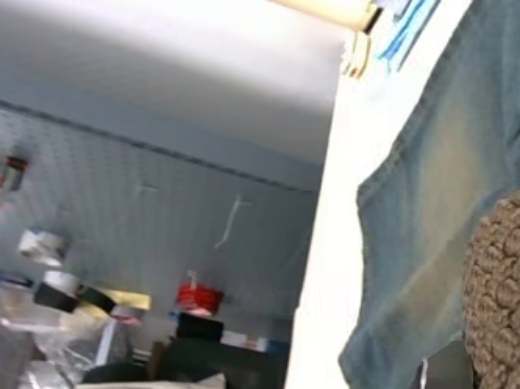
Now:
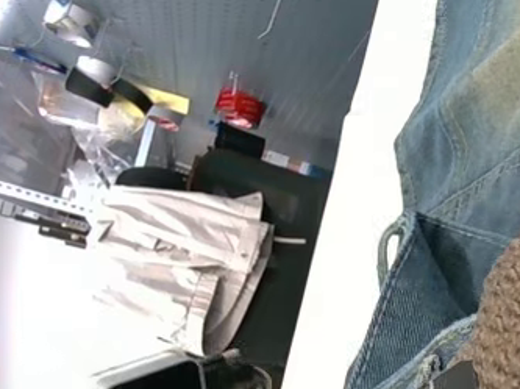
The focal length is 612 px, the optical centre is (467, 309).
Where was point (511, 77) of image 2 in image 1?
[422, 300]
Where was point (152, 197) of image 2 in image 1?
out of view
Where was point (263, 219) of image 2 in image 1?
out of view
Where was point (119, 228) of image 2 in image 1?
out of view
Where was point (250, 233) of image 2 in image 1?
out of view
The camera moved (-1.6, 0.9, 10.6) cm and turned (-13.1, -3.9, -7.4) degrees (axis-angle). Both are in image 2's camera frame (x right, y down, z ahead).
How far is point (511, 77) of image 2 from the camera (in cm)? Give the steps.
Match in image 1: (422, 300)
Lens distortion: small
Corrected for the turn = (422, 300) rotated by (13.1, 3.9, 7.4) degrees = (474, 154)
Shift in y = 154 - 77 = 77 px
Pixels from centre = 154 - 309 = -155 px
Depth = (focal length * move down - pixels from centre * move ahead) / shift = (612 * 0.9 - (-155) * 10.6) / 77 = (550.8 - (-1643)) / 77 = 2193.8 / 77 = 28.5 cm
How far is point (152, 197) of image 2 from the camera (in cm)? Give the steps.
Match in image 1: out of view, so can't triangulate
Depth ~ 120.2 cm
